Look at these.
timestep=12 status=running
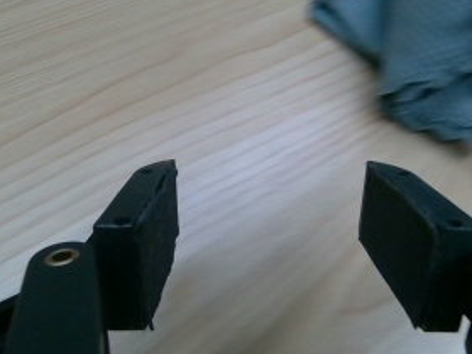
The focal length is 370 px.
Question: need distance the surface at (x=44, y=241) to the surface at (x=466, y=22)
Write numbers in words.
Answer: eighteen centimetres

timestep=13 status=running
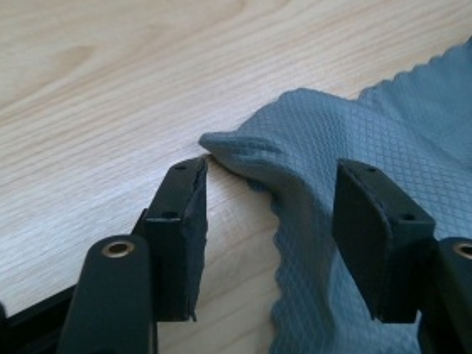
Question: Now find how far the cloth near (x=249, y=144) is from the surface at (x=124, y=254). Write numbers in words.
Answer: seven centimetres

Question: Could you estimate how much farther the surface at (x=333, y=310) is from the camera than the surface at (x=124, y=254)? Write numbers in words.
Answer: three centimetres

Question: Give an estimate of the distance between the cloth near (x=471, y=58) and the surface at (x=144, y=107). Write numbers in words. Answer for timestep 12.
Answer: fourteen centimetres

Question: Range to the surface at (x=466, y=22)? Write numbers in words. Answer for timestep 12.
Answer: fifteen centimetres

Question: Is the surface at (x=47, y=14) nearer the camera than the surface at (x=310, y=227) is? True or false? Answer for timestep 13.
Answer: false

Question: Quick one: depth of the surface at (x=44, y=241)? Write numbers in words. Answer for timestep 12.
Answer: twelve centimetres

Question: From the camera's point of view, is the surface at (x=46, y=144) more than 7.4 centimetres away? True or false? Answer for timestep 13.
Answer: true

